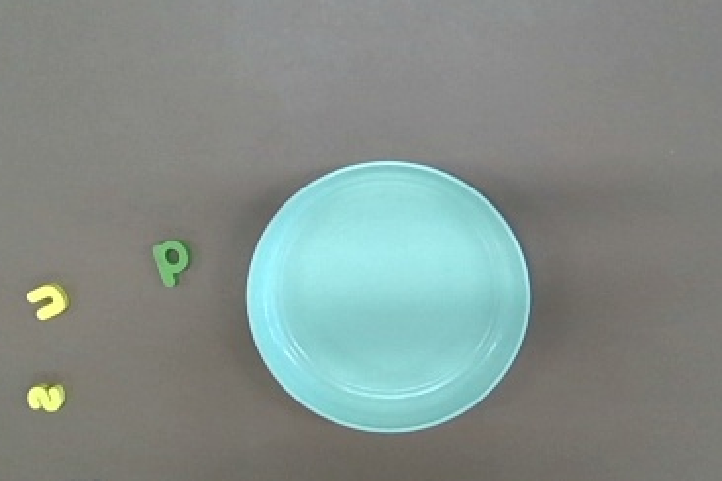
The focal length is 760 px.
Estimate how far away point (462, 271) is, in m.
0.547
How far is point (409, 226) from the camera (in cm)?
54.1
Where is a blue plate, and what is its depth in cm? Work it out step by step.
Pixel: (389, 287)
Edges: (248, 296), (528, 296)
Size in the image = 528 - 248 = 280 px
Physical size ≈ 19.7 cm
Distance = focal length × physical size / size in the image = 760 × 19.7 / 280 = 53.5 cm
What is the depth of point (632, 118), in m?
0.529
